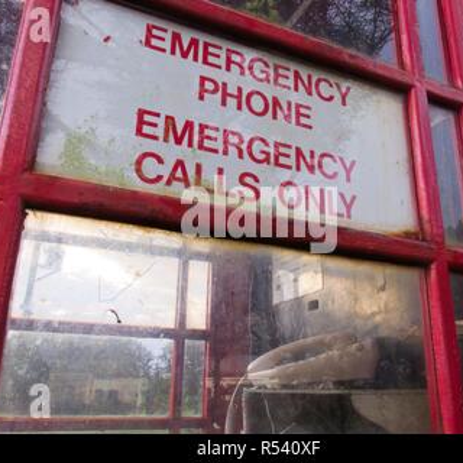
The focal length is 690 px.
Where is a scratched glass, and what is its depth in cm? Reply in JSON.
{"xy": [233, 342], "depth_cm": 66.5}
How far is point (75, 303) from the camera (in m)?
0.614
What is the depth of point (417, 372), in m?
0.713
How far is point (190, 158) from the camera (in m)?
0.679
